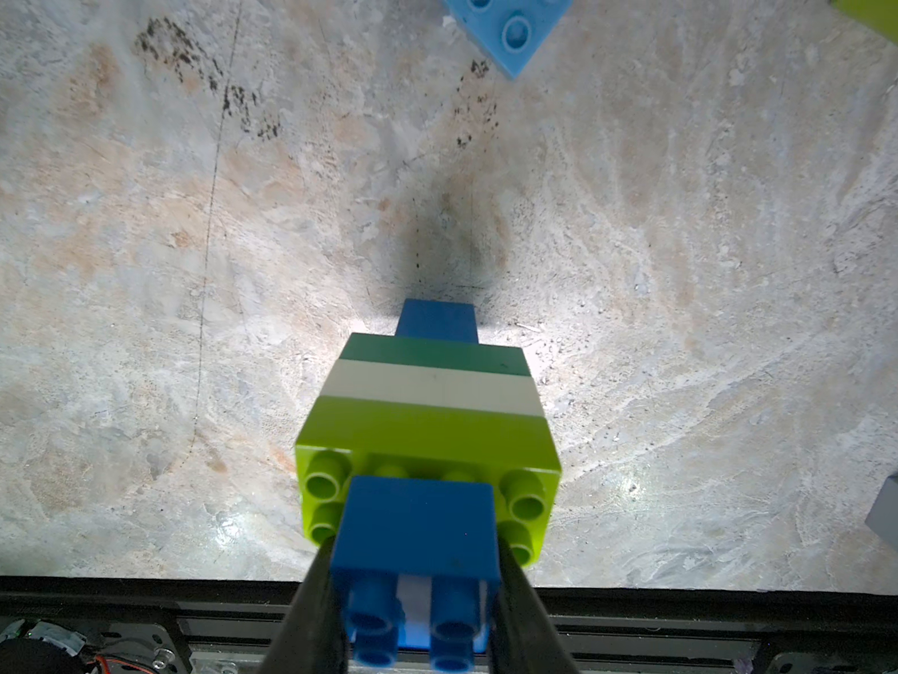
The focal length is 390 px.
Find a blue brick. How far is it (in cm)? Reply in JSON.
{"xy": [414, 556], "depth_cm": 7.2}
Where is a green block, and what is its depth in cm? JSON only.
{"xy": [360, 437], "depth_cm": 9.2}
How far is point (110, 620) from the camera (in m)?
0.277
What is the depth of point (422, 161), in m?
0.151
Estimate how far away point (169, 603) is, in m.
0.277
